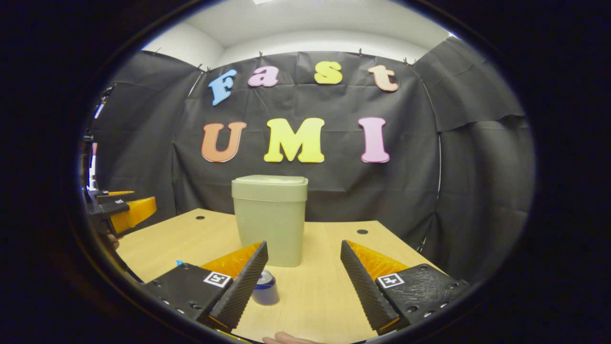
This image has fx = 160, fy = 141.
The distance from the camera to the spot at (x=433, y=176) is 715 mm.
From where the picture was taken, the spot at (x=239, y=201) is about 353 mm away.
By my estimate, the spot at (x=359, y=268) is 83 mm from the camera.
